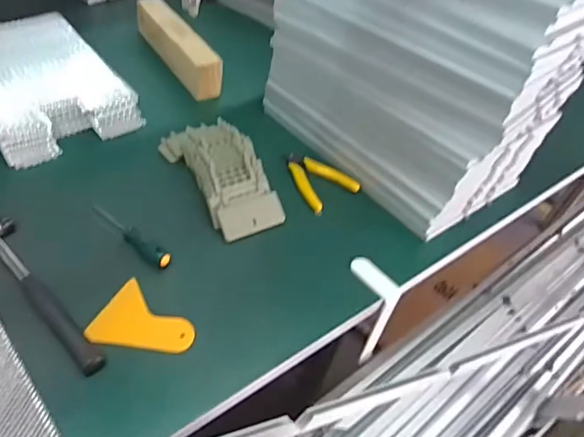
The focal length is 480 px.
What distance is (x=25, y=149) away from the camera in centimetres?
62.1

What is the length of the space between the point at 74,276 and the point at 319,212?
317 mm

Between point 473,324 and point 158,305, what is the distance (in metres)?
0.441

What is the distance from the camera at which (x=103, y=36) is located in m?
0.938

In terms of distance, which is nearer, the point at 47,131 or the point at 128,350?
the point at 128,350

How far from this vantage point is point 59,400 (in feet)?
1.391

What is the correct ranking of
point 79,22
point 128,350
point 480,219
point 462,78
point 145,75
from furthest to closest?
point 79,22 > point 145,75 > point 480,219 > point 462,78 > point 128,350

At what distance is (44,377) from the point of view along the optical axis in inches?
17.14

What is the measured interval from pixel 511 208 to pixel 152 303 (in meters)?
0.505

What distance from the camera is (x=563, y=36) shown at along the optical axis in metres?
0.518

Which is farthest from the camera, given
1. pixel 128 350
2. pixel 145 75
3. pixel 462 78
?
pixel 145 75

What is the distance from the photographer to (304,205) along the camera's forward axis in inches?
25.73

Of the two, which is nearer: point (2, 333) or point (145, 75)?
point (2, 333)

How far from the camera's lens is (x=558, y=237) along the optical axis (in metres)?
0.860

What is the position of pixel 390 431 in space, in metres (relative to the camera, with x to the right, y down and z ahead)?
(0.110, 0.247, 0.601)

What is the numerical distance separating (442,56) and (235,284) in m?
0.349

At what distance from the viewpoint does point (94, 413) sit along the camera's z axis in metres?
0.434

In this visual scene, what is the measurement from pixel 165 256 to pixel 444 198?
335mm

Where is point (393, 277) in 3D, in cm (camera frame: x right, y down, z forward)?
(11.4, 6.7, 59.0)

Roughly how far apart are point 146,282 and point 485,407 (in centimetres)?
45.8

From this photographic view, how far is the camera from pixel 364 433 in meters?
0.584

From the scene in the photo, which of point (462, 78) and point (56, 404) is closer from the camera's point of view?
point (56, 404)

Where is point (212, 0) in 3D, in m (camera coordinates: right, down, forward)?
(-0.184, -0.506, 1.072)
